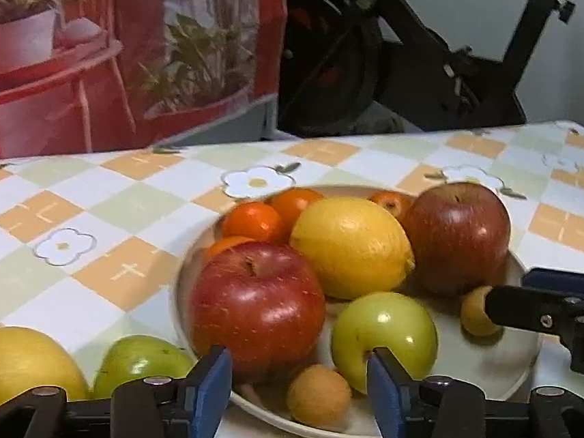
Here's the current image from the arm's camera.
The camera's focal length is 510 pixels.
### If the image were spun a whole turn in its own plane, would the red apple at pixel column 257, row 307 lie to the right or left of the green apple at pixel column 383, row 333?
left

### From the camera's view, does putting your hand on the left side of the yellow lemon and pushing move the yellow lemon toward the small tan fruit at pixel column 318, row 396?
yes

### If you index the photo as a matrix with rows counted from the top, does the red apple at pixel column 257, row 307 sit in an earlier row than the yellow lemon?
yes

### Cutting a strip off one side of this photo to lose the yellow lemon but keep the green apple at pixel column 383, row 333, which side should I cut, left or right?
left

